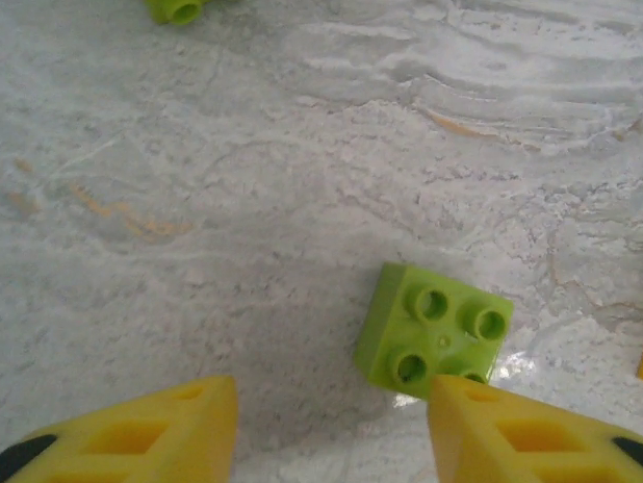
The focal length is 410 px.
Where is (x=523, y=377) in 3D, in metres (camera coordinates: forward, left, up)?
(0.127, -0.064, -0.043)

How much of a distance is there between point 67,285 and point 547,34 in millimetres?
160

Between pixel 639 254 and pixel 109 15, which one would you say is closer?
pixel 109 15

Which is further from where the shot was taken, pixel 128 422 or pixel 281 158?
pixel 281 158

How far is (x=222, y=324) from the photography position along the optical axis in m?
0.114

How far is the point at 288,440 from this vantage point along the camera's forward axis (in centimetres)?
11.6

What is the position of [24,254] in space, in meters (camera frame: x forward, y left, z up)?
(0.107, 0.078, -0.003)

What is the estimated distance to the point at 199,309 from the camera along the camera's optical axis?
0.370 feet

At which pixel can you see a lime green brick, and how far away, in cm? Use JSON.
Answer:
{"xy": [431, 327], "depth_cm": 10.2}

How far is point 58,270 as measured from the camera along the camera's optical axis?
108 millimetres

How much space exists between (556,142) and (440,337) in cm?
7.6

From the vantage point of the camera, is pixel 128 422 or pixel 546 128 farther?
pixel 546 128

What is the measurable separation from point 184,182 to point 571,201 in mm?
119

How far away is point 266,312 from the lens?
0.115 meters

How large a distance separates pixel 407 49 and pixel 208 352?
0.345ft

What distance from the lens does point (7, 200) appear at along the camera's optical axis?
106 mm

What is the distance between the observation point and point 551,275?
12.8 centimetres

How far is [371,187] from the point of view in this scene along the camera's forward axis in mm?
120
